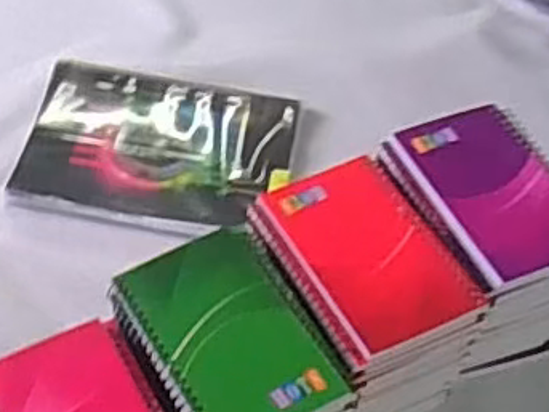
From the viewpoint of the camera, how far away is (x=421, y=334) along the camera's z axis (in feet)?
1.691

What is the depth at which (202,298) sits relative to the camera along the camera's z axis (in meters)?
0.503

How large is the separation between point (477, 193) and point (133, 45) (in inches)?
13.92

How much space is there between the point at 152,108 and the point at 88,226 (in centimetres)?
13.3

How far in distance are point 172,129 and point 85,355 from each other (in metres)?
0.293

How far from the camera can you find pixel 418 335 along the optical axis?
51.5 cm

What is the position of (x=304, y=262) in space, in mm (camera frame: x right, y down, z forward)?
(17, 34, 537)

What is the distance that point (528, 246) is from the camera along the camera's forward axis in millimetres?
545

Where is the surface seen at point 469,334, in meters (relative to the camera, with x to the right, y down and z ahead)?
(0.114, 0.077, 0.539)

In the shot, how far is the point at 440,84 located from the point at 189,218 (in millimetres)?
261

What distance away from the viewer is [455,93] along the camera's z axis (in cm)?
78.9

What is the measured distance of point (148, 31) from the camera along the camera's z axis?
2.627ft

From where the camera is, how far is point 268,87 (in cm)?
77.9

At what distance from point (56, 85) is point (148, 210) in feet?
0.494

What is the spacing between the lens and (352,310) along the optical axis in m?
0.518

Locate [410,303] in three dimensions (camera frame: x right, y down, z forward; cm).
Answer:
(7.7, 5.7, 52.0)

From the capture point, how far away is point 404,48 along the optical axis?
0.826 meters

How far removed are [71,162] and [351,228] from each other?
26.6cm
